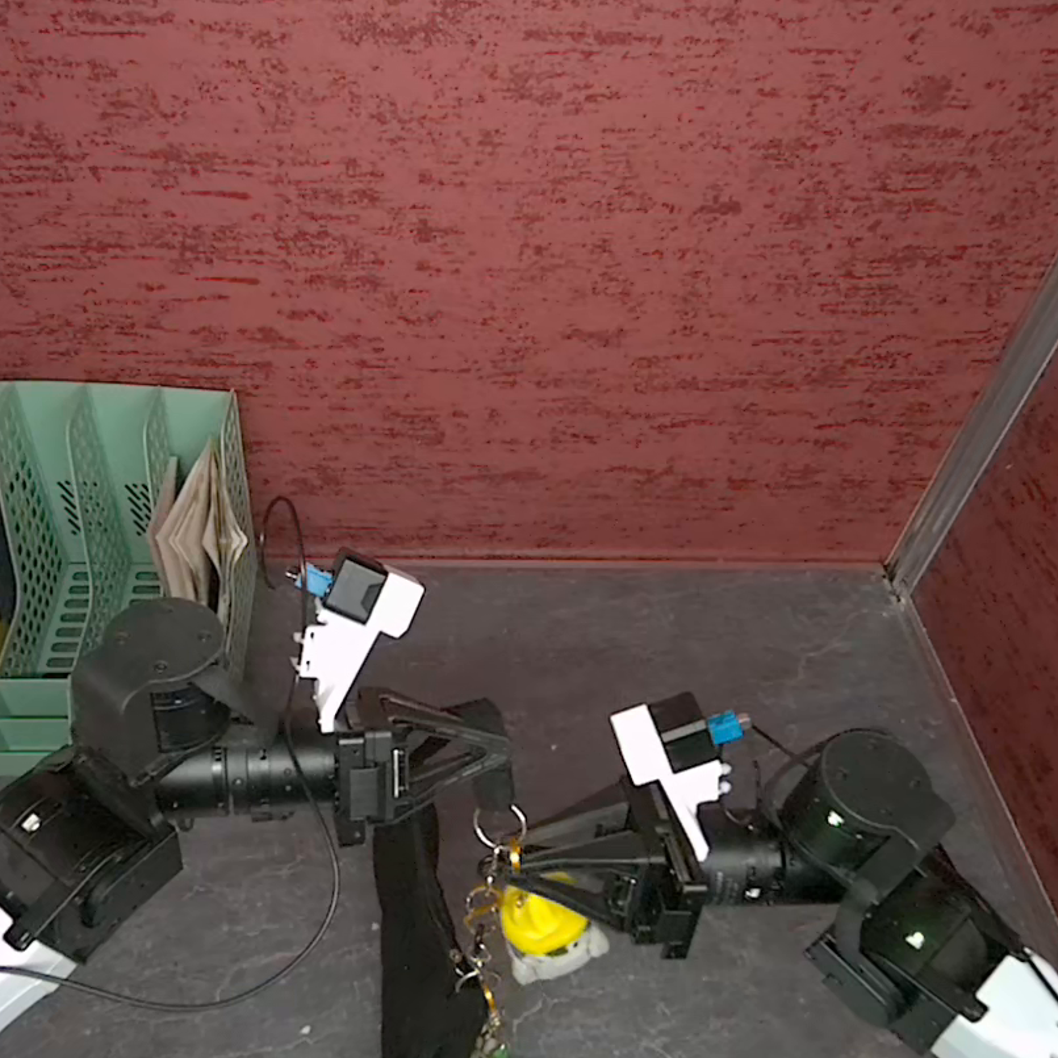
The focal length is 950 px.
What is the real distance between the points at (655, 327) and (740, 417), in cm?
17.1
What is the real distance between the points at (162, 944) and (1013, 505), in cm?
102.8
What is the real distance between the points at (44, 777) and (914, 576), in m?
1.158
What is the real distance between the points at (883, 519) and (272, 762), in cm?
101.5
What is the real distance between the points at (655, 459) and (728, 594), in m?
0.209
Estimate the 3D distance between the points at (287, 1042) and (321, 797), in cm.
45.2
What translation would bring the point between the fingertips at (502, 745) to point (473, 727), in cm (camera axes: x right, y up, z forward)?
-1.7, 1.1, -1.1
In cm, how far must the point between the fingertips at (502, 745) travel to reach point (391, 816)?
7.7
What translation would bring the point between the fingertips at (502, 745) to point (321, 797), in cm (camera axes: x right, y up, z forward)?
-10.0, -2.4, -3.7
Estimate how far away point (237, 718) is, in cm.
51.9
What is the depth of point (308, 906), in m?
0.941
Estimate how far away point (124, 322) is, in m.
1.000
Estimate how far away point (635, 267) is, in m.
0.949
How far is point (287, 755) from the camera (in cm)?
49.5
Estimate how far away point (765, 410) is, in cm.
108.8
